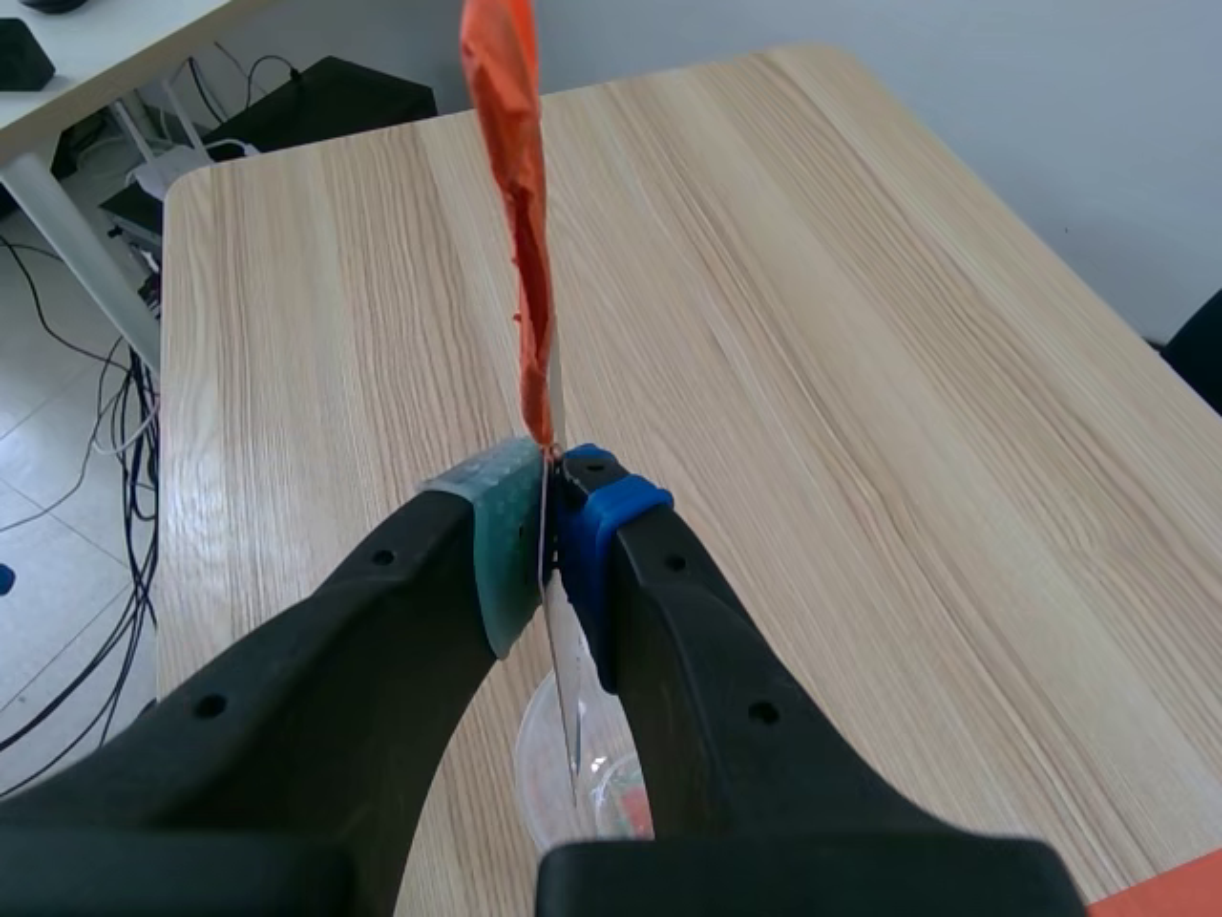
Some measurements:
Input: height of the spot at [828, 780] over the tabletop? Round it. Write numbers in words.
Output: Twelve inches
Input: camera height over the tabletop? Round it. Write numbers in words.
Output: Fourteen inches
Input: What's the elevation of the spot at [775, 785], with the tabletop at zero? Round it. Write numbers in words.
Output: Twelve inches
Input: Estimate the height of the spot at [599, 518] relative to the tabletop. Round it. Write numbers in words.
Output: Eleven inches
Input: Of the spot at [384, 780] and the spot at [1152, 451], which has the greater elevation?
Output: The spot at [384, 780]
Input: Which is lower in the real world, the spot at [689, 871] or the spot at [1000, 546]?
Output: The spot at [1000, 546]
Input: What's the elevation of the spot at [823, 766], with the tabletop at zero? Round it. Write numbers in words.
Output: Twelve inches
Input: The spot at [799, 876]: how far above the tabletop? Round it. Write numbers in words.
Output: Twelve inches
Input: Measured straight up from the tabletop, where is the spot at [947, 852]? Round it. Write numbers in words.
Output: Twelve inches
